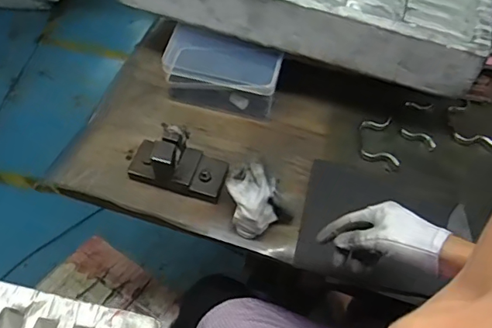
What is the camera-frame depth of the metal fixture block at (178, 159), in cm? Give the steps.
Edge pixels: (138, 147), (226, 175)
Actual span across the line of sight ≈ 12.8 cm
Span in pixels = √((226 − 138)² + (175 − 147)²) = 92 px
Focal length ≈ 500 px
Depth = focal length × actual span ÷ span in pixels = 500 × 12.8 ÷ 92 = 69.6 cm
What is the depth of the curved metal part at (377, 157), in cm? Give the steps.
Edge pixels: (359, 152), (400, 162)
Actual span across the line of sight ≈ 6.4 cm
Span in pixels = √((400 − 359)² + (162 − 152)²) = 42 px
Depth = focal length × actual span ÷ span in pixels = 500 × 6.4 ÷ 42 = 76.2 cm
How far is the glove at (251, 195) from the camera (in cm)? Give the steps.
Edge pixels: (246, 164), (259, 236)
Actual span across the line of sight ≈ 9.7 cm
Span in pixels = √((259 − 246)² + (236 − 164)²) = 73 px
Depth = focal length × actual span ÷ span in pixels = 500 × 9.7 ÷ 73 = 66.4 cm
